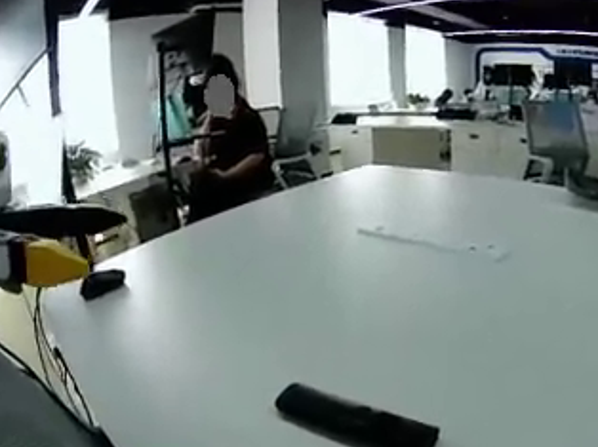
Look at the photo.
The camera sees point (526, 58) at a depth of 5.04 m.
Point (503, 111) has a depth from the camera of 3.74 m.
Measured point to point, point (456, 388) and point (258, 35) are 5.00 m apart.
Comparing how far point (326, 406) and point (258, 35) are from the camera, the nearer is point (326, 406).
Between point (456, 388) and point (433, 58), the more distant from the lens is point (433, 58).
